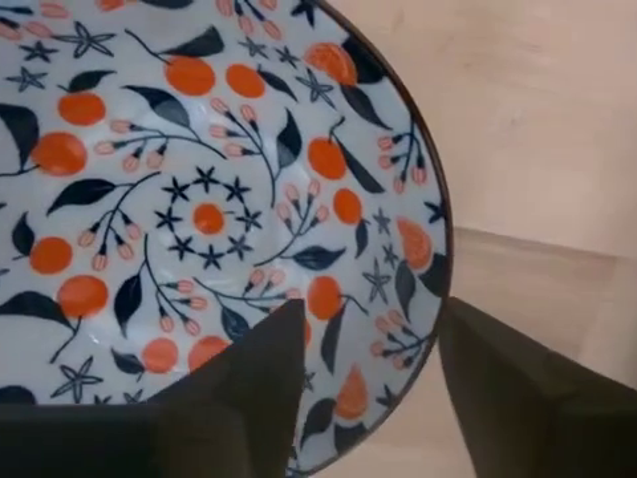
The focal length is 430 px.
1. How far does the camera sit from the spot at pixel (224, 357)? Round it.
7 centimeters.
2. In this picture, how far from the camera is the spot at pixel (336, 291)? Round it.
12 centimeters.
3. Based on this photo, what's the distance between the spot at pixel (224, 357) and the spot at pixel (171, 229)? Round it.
7 centimeters.
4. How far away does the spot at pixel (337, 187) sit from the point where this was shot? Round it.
12 centimeters.
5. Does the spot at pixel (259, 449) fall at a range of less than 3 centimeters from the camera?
No.
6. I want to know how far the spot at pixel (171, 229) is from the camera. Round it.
14 centimeters.
